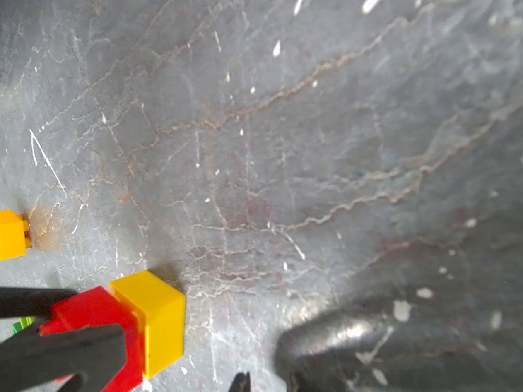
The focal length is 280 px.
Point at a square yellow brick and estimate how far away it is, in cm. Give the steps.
Pixel: (5, 225)
Endpoints: (4, 210), (12, 257)
Apparent span = √((12 − 4)² + (257 − 210)²) = 48 px
True span ≈ 4.0 cm
Distance from the camera = focal length × true span ÷ apparent span = 280 × 4.0 ÷ 48 = 23.3 cm
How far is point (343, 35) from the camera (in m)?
0.070
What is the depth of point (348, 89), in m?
0.071
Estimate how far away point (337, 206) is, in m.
0.078
